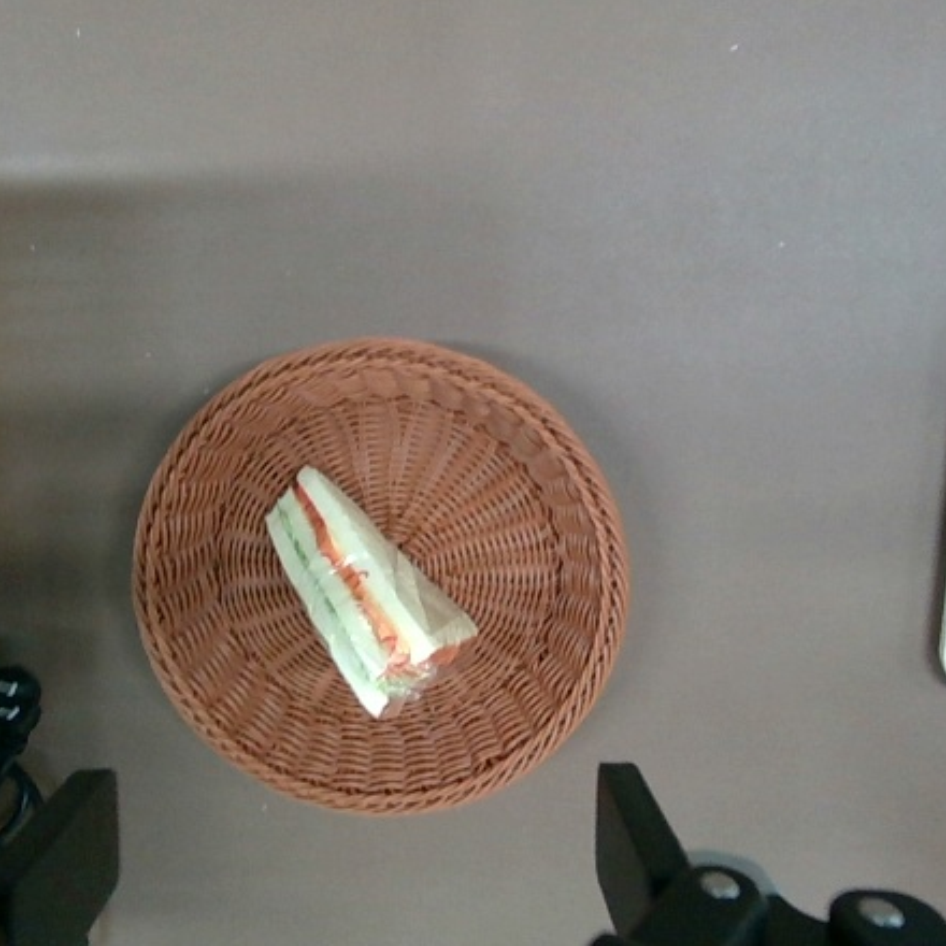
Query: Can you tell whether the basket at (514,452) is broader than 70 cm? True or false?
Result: False.
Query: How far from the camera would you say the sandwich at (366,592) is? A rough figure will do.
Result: That's 45 cm.
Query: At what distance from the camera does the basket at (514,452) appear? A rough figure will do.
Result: It's about 51 cm away.
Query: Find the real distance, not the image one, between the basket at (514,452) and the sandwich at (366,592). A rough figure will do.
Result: Around 13 cm, point to point.
